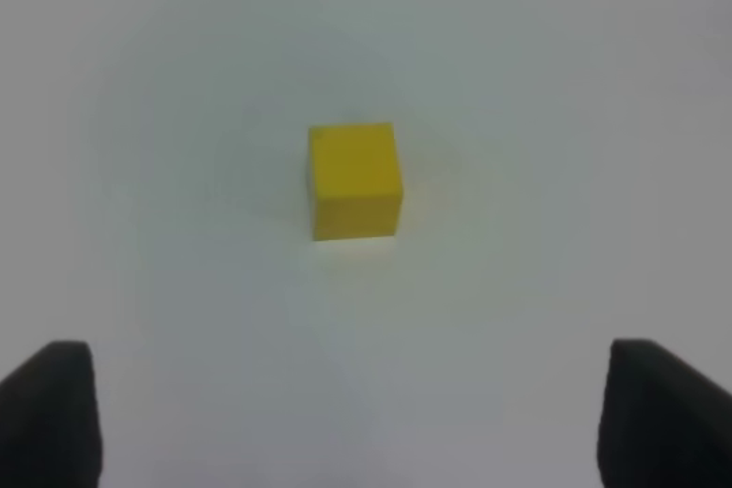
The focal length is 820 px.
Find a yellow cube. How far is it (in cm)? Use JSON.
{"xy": [355, 181], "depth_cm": 36.2}
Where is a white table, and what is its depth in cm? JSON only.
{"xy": [97, 38], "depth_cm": 44.6}
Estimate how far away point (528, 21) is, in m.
0.476
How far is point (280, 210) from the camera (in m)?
0.390
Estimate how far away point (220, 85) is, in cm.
43.3
